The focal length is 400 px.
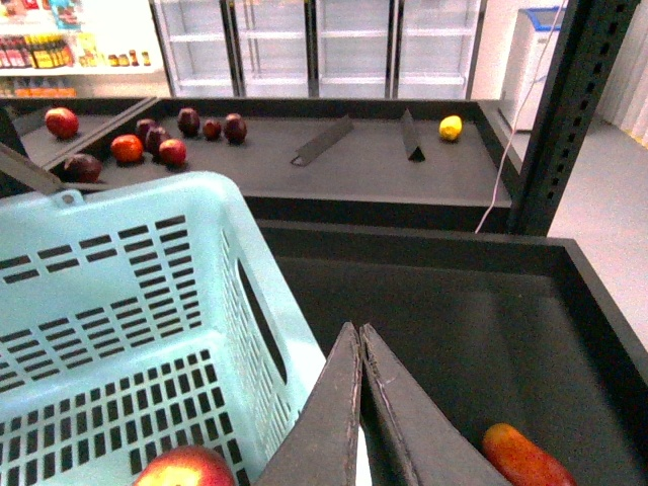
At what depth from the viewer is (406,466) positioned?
61 millimetres

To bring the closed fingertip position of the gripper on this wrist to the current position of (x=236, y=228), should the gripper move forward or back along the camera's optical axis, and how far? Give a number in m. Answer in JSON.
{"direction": "forward", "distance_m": 0.196}

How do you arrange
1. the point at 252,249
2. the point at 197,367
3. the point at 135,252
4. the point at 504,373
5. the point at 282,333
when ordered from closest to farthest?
the point at 282,333 → the point at 252,249 → the point at 135,252 → the point at 197,367 → the point at 504,373

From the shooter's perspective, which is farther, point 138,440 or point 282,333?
point 138,440

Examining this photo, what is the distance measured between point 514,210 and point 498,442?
18.18 inches

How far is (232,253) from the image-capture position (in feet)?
1.026

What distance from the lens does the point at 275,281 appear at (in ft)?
0.855

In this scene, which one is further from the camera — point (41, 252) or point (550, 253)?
point (550, 253)

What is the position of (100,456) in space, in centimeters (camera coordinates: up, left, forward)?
(-18.9, 20.3, 36.2)

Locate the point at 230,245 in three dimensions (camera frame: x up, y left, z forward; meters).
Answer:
(0.002, 0.073, 0.316)

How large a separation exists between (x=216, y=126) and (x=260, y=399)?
126.5 cm

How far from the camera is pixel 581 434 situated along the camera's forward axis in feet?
1.630

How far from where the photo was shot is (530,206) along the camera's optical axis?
0.738 meters

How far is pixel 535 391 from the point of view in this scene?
55.4 centimetres

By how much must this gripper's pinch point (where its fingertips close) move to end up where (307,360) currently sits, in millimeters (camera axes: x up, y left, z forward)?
(-38, 17, 115)

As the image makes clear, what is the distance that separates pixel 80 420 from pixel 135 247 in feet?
0.612

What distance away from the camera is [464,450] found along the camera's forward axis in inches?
2.42

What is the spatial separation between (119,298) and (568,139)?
69.1cm

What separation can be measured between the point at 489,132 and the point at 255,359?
1.229 meters

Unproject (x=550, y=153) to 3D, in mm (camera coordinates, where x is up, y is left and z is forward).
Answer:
(158, -378, 670)

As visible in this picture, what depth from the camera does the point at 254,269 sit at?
0.268 metres

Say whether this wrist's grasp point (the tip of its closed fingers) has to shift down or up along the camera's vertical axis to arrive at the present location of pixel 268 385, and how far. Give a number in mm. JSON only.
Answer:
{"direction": "down", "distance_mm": 78}

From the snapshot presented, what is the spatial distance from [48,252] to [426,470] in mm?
352

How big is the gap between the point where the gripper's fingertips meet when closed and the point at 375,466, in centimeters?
2.9

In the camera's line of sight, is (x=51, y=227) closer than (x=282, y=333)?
No

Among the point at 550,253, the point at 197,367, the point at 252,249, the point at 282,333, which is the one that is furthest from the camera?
the point at 550,253

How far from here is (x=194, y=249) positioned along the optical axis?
366 mm
